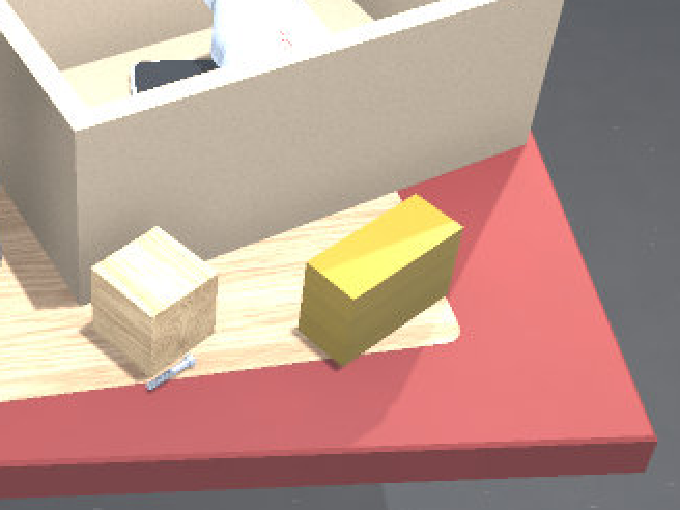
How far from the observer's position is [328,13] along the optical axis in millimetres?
906

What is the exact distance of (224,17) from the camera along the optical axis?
768 mm

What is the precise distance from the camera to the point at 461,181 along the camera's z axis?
80.1cm

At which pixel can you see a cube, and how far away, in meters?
(154, 301), 0.644 meters

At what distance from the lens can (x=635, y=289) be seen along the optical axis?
1.68 meters

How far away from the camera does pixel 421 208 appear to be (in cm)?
70.5

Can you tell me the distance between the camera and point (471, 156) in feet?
2.65
